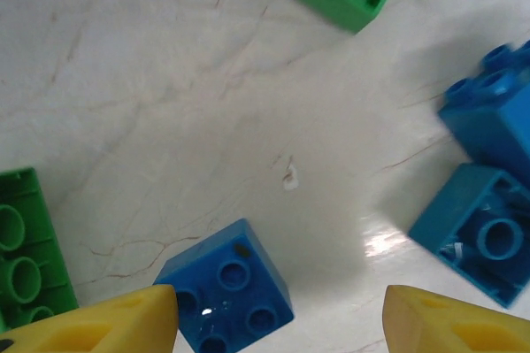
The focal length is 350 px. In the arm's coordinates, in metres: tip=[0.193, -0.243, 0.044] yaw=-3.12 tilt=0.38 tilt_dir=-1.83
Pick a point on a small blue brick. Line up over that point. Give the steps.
Small blue brick: pixel (226, 290)
Going straight down, the gripper lands at: (277, 291)
Error right in the image ≈ -0.015 m
Error up in the image ≈ 0.001 m
Image right, in the arm's axes = (cos(yaw), sin(yaw)) = (cos(-3.12), sin(-3.12)) = (-1.000, -0.022)
Image up, in the arm's axes = (-sin(yaw), cos(yaw)) = (0.022, -1.000)
Move = error right × image right + error up × image up = -0.015 × (-1.000, -0.022) + 0.001 × (0.022, -1.000) = (0.015, -0.001) m
Goal = tip + move = (0.193, -0.243) + (0.015, -0.001) = (0.208, -0.244) m
Length of the move = √(0.015² + (-0.001)²) = 0.015 m
Already lined up (within 0.02 m)? 0.015 < 0.02, so yes
